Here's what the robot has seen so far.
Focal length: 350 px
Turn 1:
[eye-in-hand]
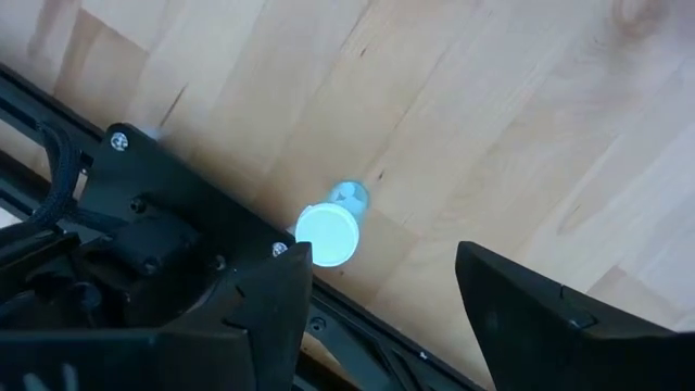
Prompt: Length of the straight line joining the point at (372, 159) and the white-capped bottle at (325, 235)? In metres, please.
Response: 0.06m.

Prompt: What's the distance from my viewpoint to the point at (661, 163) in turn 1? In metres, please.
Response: 0.17m.

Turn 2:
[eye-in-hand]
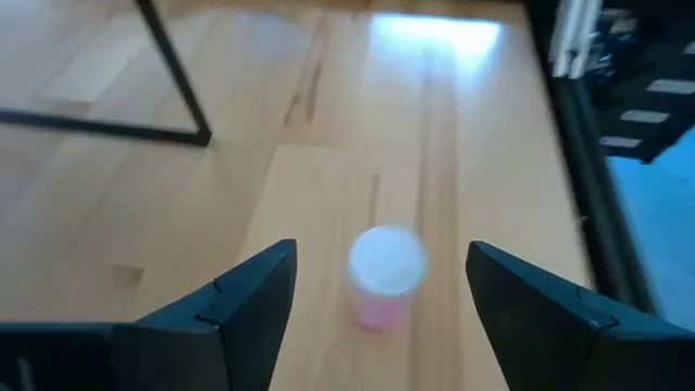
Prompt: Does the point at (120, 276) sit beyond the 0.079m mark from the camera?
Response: Yes.

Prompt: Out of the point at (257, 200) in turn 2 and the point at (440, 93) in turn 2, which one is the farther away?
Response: The point at (440, 93) in turn 2.

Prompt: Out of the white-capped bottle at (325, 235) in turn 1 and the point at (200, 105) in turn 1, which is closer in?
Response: The white-capped bottle at (325, 235) in turn 1.

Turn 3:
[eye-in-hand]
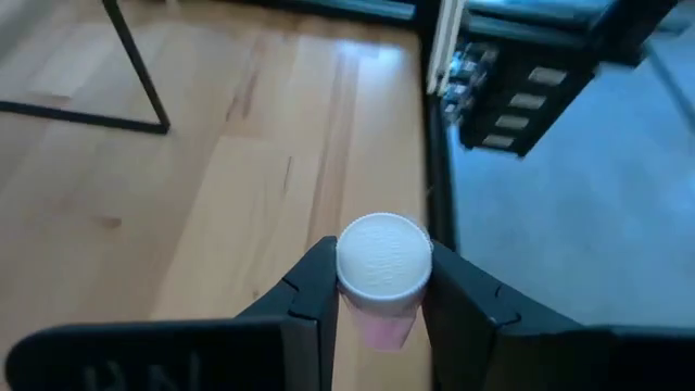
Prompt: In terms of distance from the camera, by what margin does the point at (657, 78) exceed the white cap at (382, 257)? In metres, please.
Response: 1.87m.

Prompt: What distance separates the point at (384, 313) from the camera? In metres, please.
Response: 0.09m.

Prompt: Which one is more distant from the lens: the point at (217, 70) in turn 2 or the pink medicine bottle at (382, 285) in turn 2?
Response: The point at (217, 70) in turn 2.

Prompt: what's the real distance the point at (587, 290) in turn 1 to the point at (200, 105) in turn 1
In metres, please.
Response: 0.25m.

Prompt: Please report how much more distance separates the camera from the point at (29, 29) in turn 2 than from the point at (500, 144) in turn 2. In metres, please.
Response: 0.06m.

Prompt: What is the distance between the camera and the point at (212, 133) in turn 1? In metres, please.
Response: 0.21m.

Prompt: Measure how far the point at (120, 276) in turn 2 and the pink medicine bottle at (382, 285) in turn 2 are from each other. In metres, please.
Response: 0.14m.

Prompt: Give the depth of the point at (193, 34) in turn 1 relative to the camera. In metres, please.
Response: 0.19m.

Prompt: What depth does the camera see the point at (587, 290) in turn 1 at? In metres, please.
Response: 0.20m.

